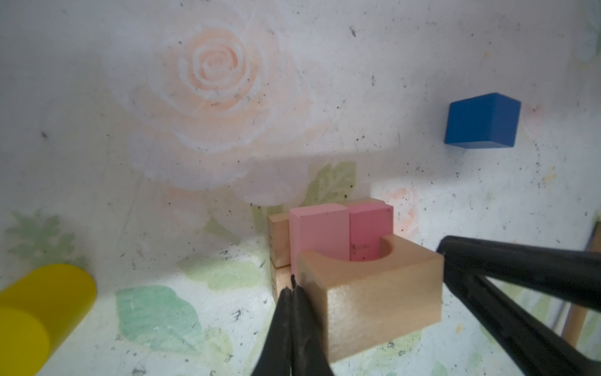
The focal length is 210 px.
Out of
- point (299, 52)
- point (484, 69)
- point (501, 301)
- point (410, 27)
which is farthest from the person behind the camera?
point (484, 69)

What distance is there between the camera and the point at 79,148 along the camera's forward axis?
96 millimetres

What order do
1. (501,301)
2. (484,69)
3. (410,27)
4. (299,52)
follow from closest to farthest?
(501,301), (299,52), (410,27), (484,69)

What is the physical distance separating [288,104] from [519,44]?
0.22m

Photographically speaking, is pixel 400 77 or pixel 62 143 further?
pixel 400 77

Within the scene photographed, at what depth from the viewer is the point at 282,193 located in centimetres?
12.8

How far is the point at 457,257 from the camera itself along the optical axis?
0.300 ft

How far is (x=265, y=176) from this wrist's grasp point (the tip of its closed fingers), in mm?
63

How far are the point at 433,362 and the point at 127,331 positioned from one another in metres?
0.24

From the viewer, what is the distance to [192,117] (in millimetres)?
109

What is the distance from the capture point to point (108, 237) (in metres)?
0.10

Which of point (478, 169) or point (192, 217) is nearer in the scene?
point (192, 217)

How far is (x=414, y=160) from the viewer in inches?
6.24

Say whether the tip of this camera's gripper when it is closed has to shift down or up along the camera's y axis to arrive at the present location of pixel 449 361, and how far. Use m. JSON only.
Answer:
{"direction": "down", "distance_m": 0.104}

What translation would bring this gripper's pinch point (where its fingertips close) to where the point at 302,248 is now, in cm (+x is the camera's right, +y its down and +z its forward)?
(0.5, -2.0, 0.8)

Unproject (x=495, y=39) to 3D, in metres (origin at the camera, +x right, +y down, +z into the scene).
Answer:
(0.169, -0.109, 0.175)

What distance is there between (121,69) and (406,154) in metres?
0.18

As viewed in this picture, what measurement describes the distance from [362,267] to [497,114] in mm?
141

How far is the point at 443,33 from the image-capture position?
15.7cm

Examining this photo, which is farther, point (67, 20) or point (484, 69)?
point (484, 69)

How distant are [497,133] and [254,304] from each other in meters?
0.19

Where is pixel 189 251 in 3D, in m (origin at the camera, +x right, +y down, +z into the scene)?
(-0.056, 0.036, 0.114)

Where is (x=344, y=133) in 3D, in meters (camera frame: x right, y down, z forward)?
(0.033, -0.029, 0.137)

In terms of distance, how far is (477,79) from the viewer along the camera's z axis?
172mm

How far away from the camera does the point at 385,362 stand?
0.17 metres

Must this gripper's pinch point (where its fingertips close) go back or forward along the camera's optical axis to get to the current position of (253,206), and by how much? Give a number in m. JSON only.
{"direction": "forward", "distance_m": 0.029}
